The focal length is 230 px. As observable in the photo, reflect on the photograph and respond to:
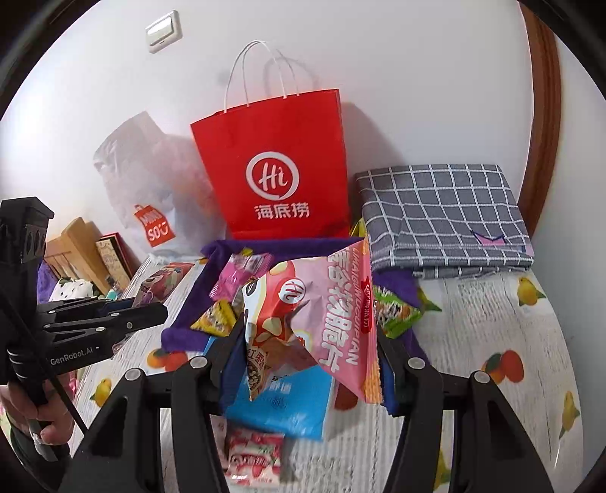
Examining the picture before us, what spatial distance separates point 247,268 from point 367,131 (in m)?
0.329

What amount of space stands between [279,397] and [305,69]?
0.486 meters

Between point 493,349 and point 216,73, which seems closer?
point 493,349

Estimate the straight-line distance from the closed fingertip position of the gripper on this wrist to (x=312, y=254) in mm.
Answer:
283

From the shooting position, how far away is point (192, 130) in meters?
0.290

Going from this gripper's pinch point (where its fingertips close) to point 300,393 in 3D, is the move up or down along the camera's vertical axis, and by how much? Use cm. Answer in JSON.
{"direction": "down", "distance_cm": 9.2}

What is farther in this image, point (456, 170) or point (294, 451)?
point (456, 170)

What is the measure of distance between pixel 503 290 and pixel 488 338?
107 millimetres

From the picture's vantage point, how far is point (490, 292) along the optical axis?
29.5cm

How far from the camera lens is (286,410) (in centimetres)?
18.3

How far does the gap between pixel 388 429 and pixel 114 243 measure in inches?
36.73

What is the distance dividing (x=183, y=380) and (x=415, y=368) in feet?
0.270

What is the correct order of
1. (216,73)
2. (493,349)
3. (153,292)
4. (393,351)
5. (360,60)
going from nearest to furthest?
(393,351), (153,292), (493,349), (360,60), (216,73)

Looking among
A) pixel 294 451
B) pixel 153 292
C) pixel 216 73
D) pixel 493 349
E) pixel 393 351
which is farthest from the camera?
pixel 216 73

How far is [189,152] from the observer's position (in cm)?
42.0

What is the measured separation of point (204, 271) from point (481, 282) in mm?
480

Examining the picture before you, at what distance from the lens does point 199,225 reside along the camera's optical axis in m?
0.411

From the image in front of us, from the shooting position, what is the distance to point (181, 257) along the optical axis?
0.462m

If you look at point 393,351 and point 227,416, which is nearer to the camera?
point 393,351

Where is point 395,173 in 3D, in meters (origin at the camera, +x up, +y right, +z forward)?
(0.167, 0.172, 0.415)

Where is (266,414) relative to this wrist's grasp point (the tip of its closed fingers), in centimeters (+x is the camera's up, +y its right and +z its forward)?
(-11.1, -4.1, 5.3)

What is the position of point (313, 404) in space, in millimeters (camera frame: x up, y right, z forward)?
(-135, 5, 185)

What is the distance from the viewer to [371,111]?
0.358 metres

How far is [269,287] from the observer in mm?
99

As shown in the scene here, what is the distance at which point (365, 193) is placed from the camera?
0.403 m

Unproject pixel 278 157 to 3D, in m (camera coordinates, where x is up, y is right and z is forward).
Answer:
(0.146, -0.044, 0.315)

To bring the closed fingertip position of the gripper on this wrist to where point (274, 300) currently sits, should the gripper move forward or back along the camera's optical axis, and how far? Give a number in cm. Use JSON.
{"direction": "back", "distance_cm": 3.5}
